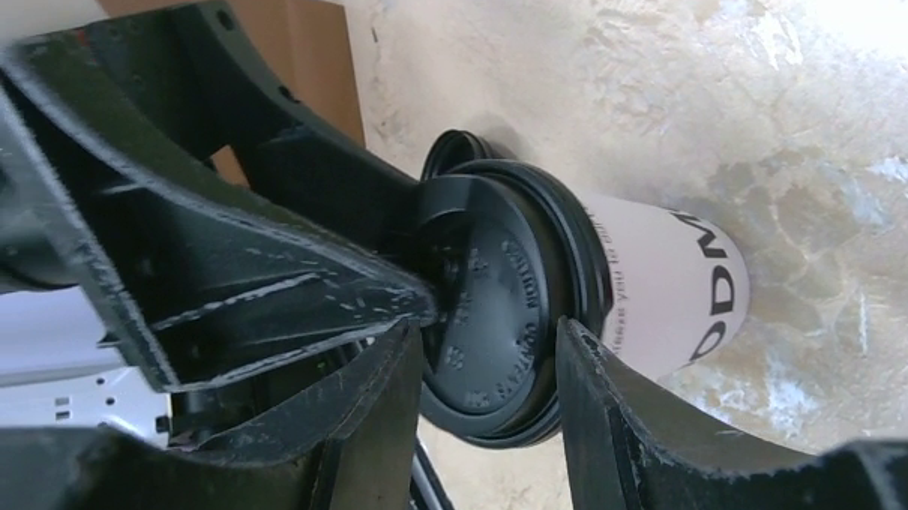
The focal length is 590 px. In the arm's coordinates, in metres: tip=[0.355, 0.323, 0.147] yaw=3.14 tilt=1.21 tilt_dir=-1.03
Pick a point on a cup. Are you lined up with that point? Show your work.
Cup: pixel (679, 272)
Spot straight below the gripper: (643, 322)
Offset right in the image: about 0.000 m
Offset up in the image: about 0.016 m
Image right, in the arm's axes = (cos(yaw), sin(yaw)) = (cos(3.14), sin(3.14)) = (-1.000, 0.002)
Image up, in the arm's axes = (-sin(yaw), cos(yaw)) = (-0.002, -1.000)
Move = offset right * image right + offset up * image up = 0.000 * (-1.000, 0.002) + 0.016 * (-0.002, -1.000) = (0.000, -0.016) m
Target = tip + move = (0.355, 0.323) + (0.000, -0.016) = (0.355, 0.307) m
Distance to move = sqrt(0.000^2 + (-0.016)^2) = 0.016 m
Lined up (within 0.02 m)? 0.016 < 0.02, so yes
